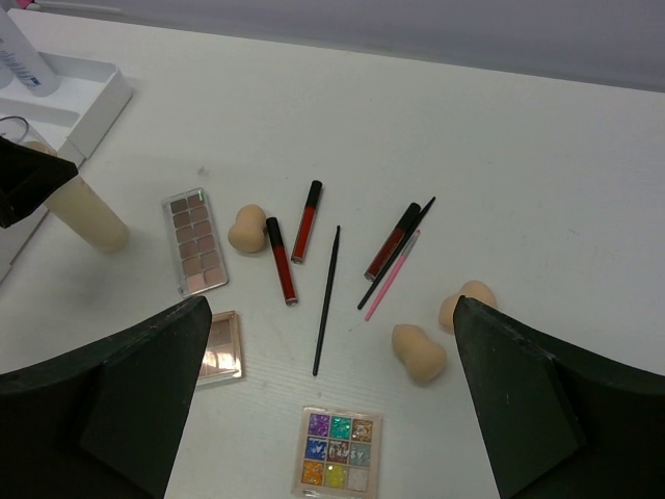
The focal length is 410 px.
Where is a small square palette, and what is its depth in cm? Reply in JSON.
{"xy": [216, 348], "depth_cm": 39.5}
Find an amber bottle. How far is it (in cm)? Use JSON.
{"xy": [88, 213], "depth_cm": 40.5}
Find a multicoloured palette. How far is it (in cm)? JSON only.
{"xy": [335, 466], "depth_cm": 34.6}
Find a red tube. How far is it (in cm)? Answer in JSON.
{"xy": [282, 261], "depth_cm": 43.1}
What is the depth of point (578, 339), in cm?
38.4
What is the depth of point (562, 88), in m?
0.54
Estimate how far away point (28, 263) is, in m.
0.46
